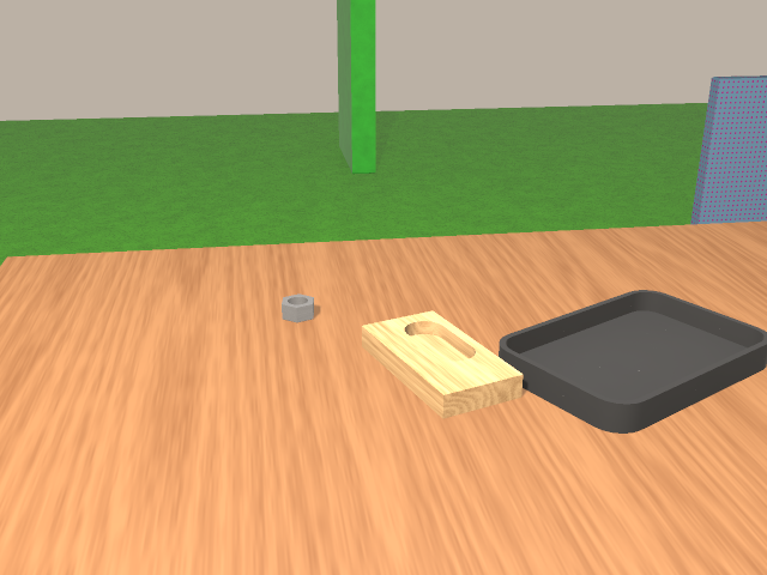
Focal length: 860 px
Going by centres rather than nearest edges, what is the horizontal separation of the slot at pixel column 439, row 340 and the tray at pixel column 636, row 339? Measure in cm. 10.8 centimetres
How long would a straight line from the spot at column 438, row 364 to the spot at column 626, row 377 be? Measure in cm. 10.1 centimetres
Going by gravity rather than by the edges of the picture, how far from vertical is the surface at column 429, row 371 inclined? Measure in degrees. 89 degrees
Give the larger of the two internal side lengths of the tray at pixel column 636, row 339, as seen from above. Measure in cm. 12.9 centimetres
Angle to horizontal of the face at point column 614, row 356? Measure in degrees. 0 degrees
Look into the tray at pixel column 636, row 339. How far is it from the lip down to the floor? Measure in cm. 1.3 centimetres
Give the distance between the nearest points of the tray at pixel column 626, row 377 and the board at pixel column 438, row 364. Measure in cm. 0.4 centimetres
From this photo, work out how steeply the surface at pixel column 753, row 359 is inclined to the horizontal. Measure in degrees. 90 degrees
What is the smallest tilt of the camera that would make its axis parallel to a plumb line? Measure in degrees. 68 degrees
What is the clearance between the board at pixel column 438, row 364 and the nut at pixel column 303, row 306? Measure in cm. 5.0 centimetres
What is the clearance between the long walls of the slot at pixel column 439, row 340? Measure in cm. 2.4 centimetres
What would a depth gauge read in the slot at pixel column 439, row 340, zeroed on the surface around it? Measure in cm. 0.8 centimetres
